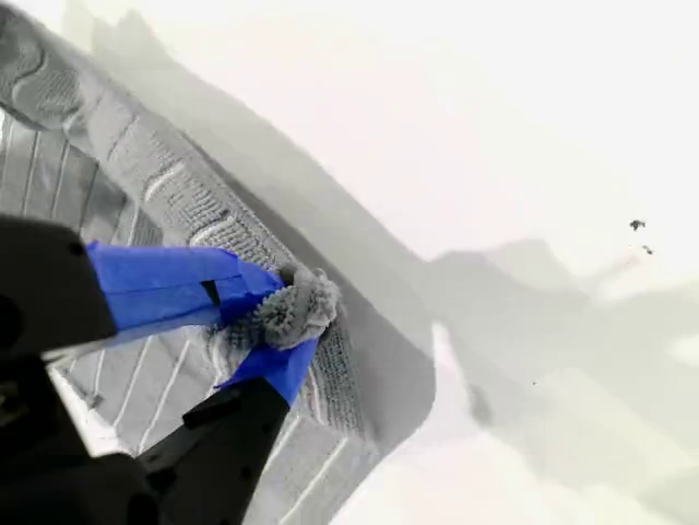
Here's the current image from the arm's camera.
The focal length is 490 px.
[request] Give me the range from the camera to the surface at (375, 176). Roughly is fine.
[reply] Depth: 0.17 m.
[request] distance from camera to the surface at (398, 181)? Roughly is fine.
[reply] 0.16 m from the camera.
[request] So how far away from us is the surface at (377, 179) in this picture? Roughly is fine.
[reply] 0.17 m.
